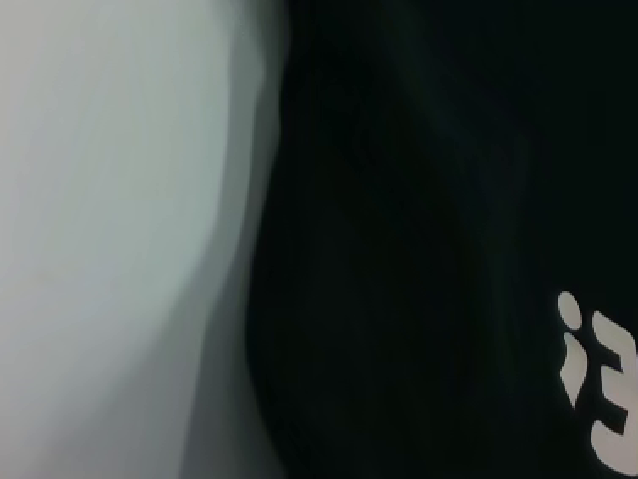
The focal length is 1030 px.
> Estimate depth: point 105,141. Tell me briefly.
Roughly 0.219 meters from the viewpoint.
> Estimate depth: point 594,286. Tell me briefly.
Roughly 0.365 meters from the viewpoint.
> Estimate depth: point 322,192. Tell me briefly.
Roughly 0.250 meters from the viewpoint.
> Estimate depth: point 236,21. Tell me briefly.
Roughly 0.259 meters from the viewpoint.
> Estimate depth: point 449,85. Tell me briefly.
Roughly 0.299 meters from the viewpoint.
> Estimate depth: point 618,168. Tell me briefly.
Roughly 0.402 meters from the viewpoint.
